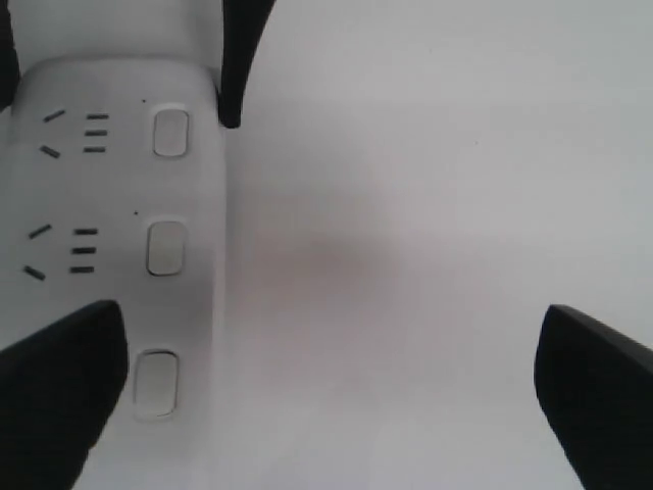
- Which one is closer to the lens, the spot at x=591, y=347 or the spot at x=472, y=378, in this image?
a) the spot at x=591, y=347
b) the spot at x=472, y=378
- a) the spot at x=591, y=347
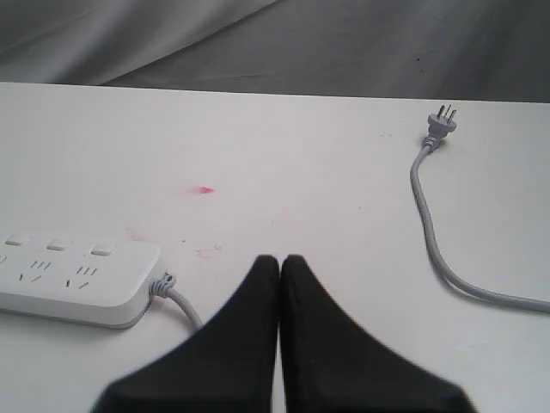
- Which one is closer to the lens, the spot at x=220, y=330 or the spot at x=15, y=14, in this image?
a) the spot at x=15, y=14
b) the spot at x=220, y=330
- b) the spot at x=220, y=330
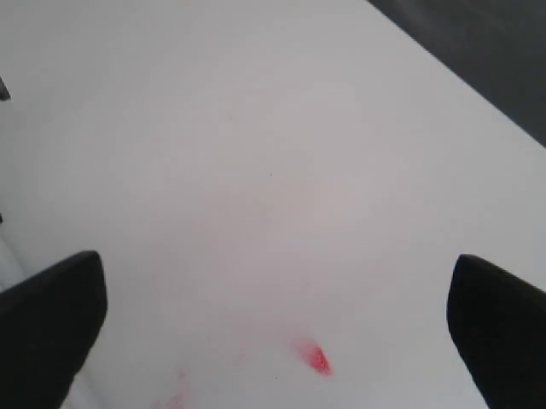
- Which one is closer to the lens, the spot at x=112, y=160 or the spot at x=426, y=341, in this image?
a) the spot at x=426, y=341
b) the spot at x=112, y=160
- a) the spot at x=426, y=341
